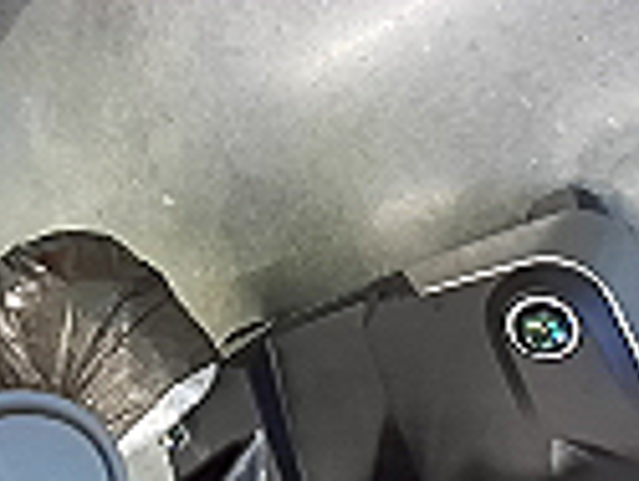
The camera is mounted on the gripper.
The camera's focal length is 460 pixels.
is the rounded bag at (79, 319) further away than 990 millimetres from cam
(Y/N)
N
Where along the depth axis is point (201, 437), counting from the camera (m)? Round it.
Looks like 0.65 metres.
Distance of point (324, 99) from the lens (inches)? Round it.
Maybe 30 inches.
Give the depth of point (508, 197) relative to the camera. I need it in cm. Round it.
About 62 centimetres from the camera.
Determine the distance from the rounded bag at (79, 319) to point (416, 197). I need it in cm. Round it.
Just about 49 centimetres.
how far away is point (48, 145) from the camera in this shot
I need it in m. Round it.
Point (48, 145) sits about 1.26 metres away.
